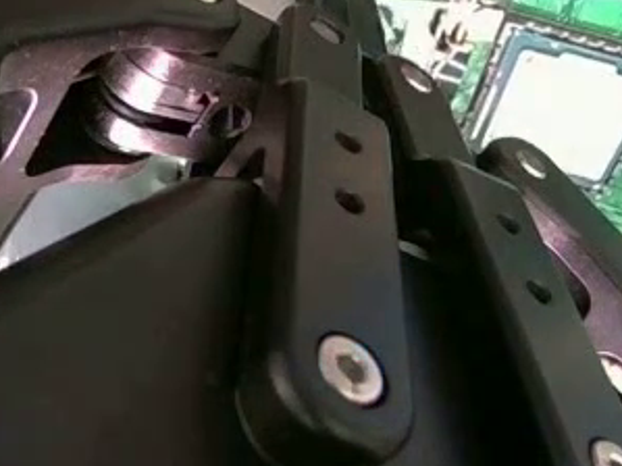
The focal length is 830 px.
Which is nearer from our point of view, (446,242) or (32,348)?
(32,348)

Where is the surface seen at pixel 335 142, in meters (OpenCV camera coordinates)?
(0.003, -0.011, 0.098)

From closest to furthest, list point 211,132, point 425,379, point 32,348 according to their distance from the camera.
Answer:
point 32,348 → point 425,379 → point 211,132

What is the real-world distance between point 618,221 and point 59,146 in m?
0.173

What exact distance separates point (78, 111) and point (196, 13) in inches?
0.87

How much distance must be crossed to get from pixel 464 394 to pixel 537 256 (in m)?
0.023

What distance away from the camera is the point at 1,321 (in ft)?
0.207

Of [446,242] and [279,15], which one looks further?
[279,15]

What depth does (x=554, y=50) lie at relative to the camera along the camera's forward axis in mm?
202

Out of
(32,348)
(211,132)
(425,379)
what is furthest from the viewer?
(211,132)

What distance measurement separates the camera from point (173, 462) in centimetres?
6.2

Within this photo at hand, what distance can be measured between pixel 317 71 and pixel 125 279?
0.175ft

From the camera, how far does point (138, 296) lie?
7.3 cm

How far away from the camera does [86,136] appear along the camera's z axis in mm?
114

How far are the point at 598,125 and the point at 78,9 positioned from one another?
15.5cm

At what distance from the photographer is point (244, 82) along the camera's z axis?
120 mm

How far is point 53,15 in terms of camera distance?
0.089 m

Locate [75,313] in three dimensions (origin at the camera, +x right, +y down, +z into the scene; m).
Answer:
(-0.019, 0.007, 0.068)

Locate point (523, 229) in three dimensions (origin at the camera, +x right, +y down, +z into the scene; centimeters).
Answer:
(2.6, -0.1, 10.4)

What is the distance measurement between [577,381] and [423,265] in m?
0.024

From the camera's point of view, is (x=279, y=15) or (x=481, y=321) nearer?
(x=481, y=321)

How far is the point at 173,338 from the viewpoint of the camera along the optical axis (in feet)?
0.234

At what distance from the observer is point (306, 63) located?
11.5cm
